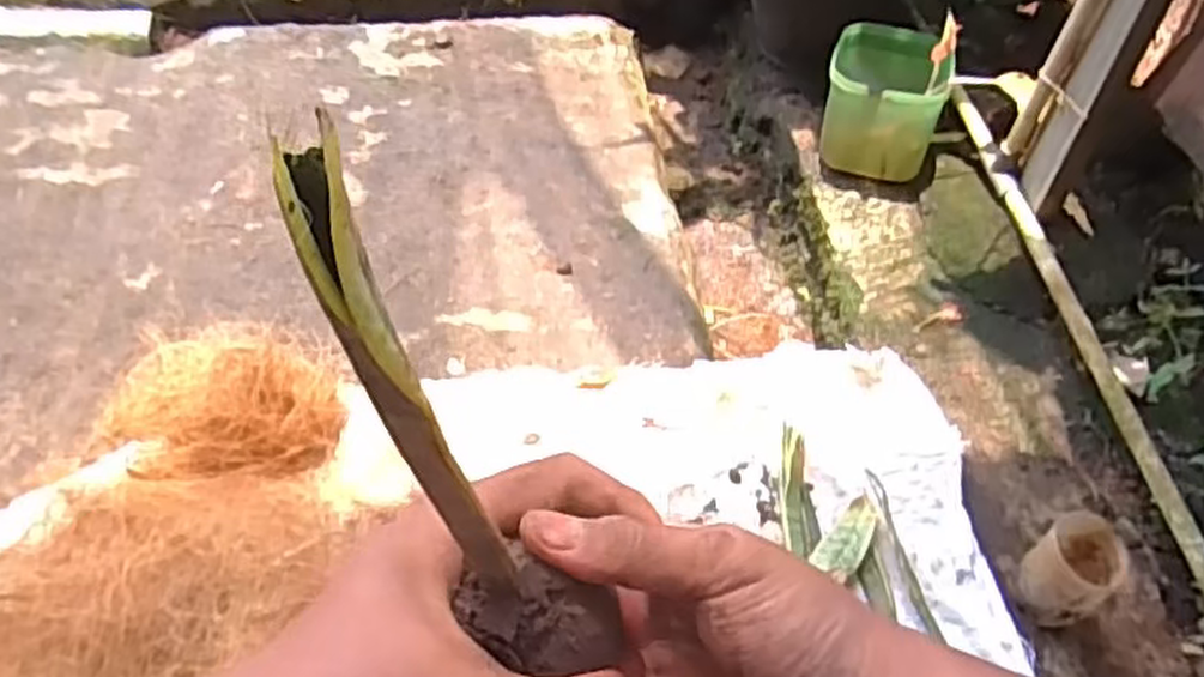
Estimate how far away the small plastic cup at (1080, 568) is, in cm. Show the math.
Opposite edges: (1028, 605), (1114, 527)
Real span ≈ 10.5 cm
Span in the image = sqrt((1114 - 1028)^2 + (605 - 527)^2) = 116 px
Focal length ≈ 950 px
Depth = focal length * real span / span in the image = 950 * 10.5 / 116 = 86.0 cm
